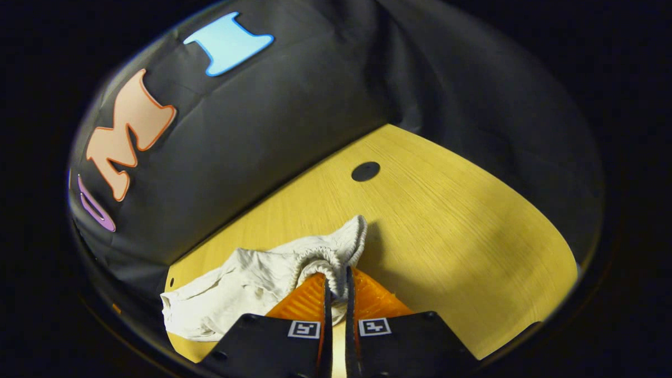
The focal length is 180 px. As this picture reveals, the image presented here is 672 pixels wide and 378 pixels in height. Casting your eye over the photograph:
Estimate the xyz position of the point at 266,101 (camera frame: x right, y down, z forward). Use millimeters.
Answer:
(-145, -211, 313)

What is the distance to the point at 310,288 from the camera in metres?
0.102

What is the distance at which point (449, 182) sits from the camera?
0.230m

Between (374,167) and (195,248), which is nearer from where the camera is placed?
(374,167)

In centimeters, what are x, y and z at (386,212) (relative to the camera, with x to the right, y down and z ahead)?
(7.2, 3.7, 24.5)

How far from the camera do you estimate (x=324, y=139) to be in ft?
1.342

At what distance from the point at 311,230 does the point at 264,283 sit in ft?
0.409

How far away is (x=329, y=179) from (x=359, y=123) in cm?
18.5

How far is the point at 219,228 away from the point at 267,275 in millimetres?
342

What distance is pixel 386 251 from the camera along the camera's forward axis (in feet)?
0.654

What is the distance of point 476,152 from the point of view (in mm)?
386

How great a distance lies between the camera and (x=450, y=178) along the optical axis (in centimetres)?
23.2

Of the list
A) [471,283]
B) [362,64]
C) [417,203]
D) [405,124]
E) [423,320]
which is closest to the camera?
[423,320]

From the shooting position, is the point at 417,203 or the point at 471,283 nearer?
the point at 471,283

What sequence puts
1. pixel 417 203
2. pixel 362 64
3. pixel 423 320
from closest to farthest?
pixel 423 320 → pixel 417 203 → pixel 362 64

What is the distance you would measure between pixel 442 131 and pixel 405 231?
0.409m

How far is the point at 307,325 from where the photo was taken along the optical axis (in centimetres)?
5.7

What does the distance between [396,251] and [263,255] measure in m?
0.197

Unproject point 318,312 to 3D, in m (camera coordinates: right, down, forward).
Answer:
(-0.010, 0.077, 0.075)

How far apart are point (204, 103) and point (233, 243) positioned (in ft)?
1.214

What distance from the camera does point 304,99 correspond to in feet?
1.108

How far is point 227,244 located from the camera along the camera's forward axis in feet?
1.189

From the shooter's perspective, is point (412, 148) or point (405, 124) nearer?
point (412, 148)
